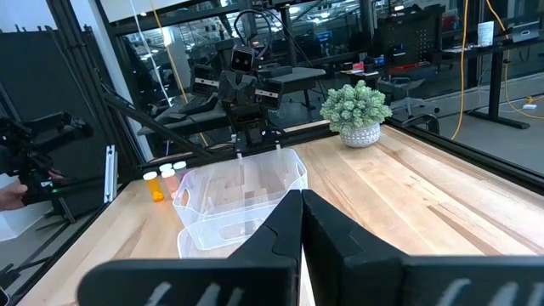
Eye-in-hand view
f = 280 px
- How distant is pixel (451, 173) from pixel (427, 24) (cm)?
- approx. 218.3 centimetres
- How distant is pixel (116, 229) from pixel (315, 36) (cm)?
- approx. 347.5 centimetres
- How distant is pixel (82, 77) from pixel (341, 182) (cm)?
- approx. 62.4 centimetres
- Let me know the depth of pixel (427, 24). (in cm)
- approx. 215.2 centimetres
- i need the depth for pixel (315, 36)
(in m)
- approx. 3.477 metres
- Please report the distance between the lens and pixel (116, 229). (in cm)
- approx. 49.3 centimetres
